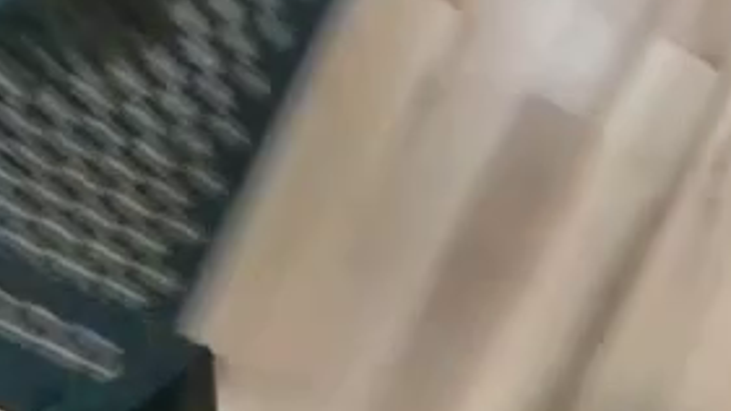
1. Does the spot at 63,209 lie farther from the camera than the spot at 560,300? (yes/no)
No
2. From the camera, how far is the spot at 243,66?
The camera is 10 in from the spot at 243,66.
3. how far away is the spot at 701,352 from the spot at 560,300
Roughly 3 in in a straight line.
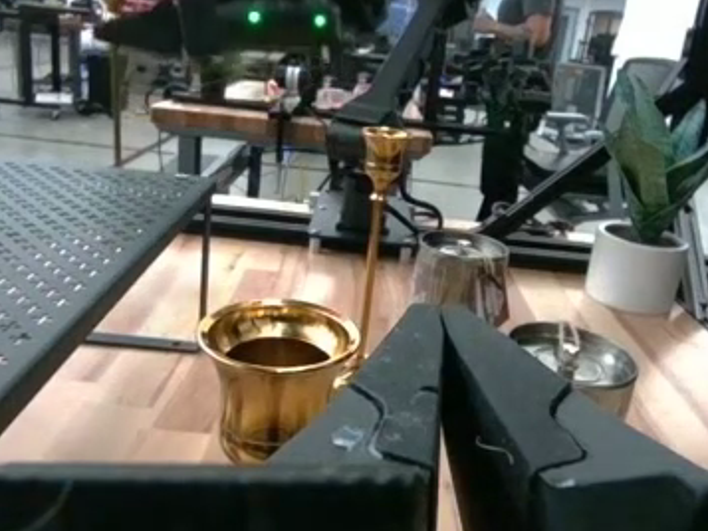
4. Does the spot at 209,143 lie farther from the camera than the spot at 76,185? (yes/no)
Yes
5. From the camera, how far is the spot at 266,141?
The camera is 75 in from the spot at 266,141.
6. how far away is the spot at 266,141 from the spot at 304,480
Roughly 76 in in a straight line.
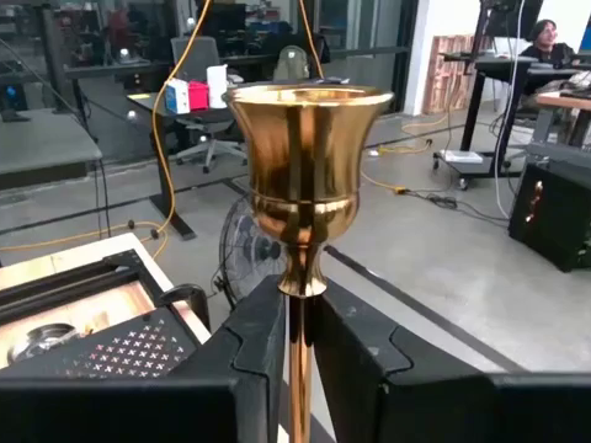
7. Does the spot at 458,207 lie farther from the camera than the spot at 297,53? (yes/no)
No
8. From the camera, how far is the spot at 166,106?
The camera is 89 in from the spot at 166,106.
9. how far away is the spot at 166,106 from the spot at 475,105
Roughly 102 in in a straight line.
